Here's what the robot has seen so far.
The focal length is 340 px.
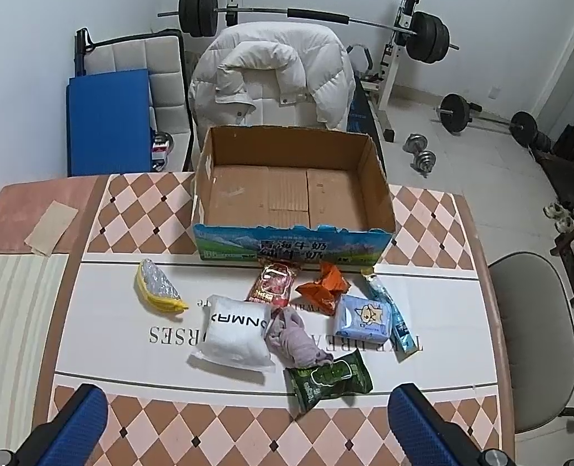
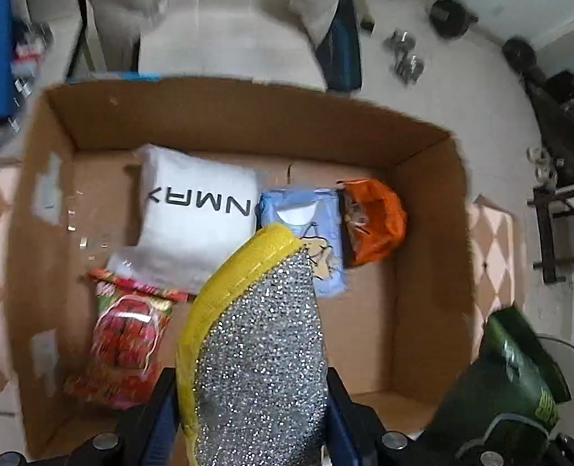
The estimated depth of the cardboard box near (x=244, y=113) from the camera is 0.248 meters.
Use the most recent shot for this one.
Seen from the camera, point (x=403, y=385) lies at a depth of 0.316 meters.
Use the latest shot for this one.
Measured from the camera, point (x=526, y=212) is 1.577 meters away.
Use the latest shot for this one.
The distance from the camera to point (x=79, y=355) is 0.232 meters.
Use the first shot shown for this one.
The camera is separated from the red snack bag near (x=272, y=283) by 0.476 meters.
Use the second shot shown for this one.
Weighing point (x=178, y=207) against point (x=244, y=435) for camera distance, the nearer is point (x=244, y=435).
